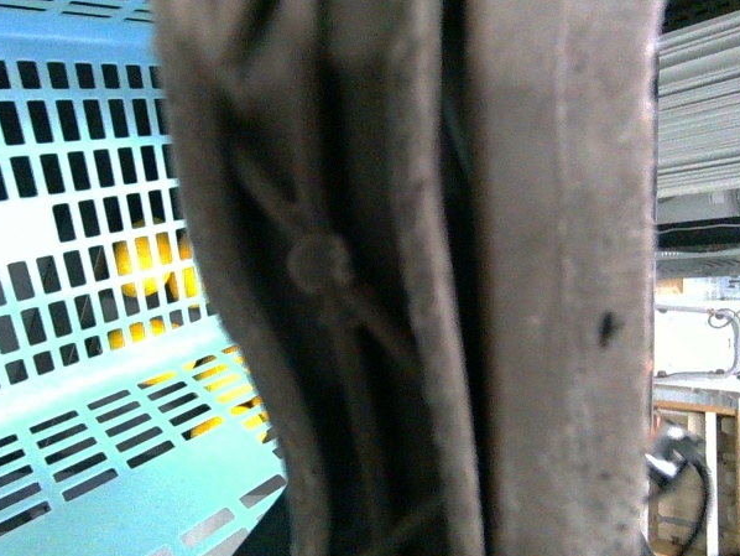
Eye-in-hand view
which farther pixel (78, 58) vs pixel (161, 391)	Pixel (161, 391).
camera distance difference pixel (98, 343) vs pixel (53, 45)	4.8 cm.
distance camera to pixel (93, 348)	29.1 cm.
